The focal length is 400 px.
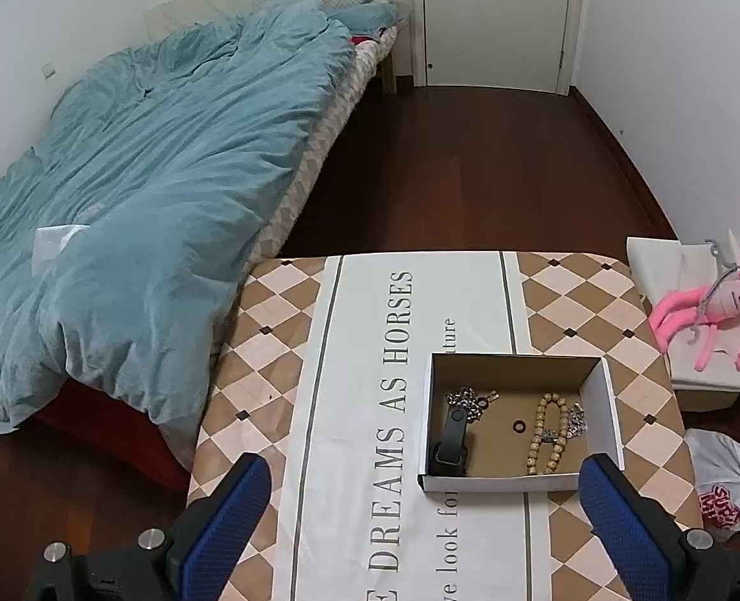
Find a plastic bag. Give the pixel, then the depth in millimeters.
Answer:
(731,488), 444 millimeters

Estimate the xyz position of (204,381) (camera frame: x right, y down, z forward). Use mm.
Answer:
(-200, 91, 434)

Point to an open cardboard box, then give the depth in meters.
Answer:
[610, 413], 0.294 meters

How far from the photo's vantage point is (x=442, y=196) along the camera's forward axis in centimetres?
134.5

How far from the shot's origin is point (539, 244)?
3.766 ft

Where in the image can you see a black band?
(451,442)

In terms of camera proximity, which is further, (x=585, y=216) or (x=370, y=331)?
(x=585, y=216)

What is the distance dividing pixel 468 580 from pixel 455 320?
294 mm

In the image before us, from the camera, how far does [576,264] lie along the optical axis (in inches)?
19.68

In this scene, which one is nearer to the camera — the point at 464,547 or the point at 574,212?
the point at 464,547

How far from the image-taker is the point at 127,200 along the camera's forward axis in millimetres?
464

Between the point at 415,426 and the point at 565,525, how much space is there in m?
0.185

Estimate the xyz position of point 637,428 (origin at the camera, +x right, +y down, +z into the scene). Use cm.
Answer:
(29.1, 13.6, 34.0)

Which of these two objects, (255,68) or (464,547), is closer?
(464,547)

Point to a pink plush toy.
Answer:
[728, 299]

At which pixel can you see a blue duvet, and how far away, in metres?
(148, 189), 0.485 metres

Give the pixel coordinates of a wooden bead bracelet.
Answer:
(546, 432)

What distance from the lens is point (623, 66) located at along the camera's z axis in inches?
48.13

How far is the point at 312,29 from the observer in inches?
44.59

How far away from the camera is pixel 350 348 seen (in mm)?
461

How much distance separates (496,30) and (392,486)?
2.274 metres

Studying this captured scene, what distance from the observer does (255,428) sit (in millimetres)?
410

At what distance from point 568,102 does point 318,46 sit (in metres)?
1.617
